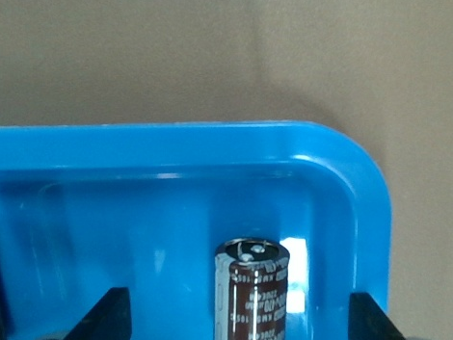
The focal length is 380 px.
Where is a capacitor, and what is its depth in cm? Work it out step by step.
Location: (253, 306)
Edge pixels: (215, 306), (287, 307)
Apparent span = √((287 − 215)² + (307 − 306)²) = 72 px
Real span ≈ 2.7 cm
Depth = focal length × real span / apparent span = 380 × 2.7 / 72 = 14.2 cm
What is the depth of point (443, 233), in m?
0.170
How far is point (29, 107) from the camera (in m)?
0.151
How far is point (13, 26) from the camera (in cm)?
14.5
